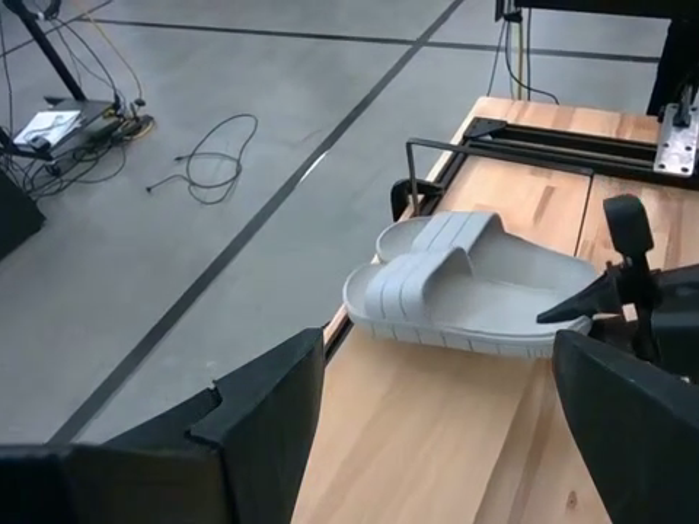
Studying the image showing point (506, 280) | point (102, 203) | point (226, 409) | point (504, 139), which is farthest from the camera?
point (102, 203)

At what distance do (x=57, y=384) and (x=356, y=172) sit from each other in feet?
5.05

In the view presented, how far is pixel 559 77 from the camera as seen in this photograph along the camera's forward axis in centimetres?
268.4

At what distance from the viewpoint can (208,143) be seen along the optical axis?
2.86 metres

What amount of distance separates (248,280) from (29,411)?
89.5cm

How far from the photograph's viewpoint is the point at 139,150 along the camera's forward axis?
2.97 m

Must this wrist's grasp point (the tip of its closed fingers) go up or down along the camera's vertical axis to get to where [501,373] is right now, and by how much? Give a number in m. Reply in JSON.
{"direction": "down", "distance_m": 0.095}

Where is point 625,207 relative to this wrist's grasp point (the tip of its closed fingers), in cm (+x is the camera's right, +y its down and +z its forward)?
(18.8, -6.2, 23.0)

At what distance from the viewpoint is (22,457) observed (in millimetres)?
37

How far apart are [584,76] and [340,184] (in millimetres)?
1623

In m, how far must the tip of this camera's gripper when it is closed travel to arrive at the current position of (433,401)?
0.39

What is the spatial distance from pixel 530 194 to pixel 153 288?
181.8cm

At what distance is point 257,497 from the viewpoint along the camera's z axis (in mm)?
71

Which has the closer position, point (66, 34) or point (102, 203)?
point (102, 203)

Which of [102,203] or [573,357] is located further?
[102,203]

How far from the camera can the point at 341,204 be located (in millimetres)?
2237

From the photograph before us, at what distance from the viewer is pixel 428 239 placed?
1.790 ft

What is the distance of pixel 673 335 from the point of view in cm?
30.9

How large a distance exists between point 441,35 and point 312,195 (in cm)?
177.2

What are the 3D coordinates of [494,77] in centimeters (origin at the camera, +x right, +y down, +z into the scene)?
(87.0, -110.5, 275.2)

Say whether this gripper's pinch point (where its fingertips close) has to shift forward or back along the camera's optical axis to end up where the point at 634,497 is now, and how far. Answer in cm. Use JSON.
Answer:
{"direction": "back", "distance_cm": 3.6}

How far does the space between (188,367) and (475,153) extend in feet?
4.62

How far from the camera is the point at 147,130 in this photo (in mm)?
3119

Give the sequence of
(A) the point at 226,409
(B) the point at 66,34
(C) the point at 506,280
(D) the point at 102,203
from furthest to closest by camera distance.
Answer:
1. (B) the point at 66,34
2. (D) the point at 102,203
3. (C) the point at 506,280
4. (A) the point at 226,409

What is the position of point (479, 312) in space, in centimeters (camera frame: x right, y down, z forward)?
(12.8, 4.9, 45.1)

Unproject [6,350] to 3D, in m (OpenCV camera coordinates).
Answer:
(-1.388, 0.359, 2.051)
